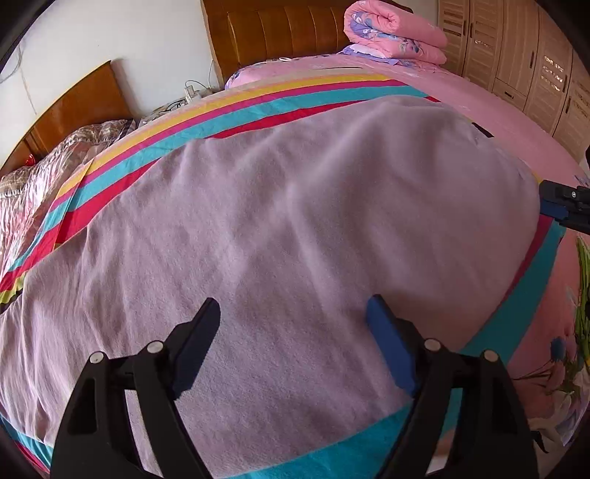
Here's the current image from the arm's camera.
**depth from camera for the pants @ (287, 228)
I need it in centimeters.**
about 16.7cm

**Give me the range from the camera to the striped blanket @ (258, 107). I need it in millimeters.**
about 297mm

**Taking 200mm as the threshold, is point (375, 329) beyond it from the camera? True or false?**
false

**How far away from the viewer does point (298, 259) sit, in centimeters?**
about 15.3cm

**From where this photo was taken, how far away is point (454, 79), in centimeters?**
about 83.1cm

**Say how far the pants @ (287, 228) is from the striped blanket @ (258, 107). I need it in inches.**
about 9.4in

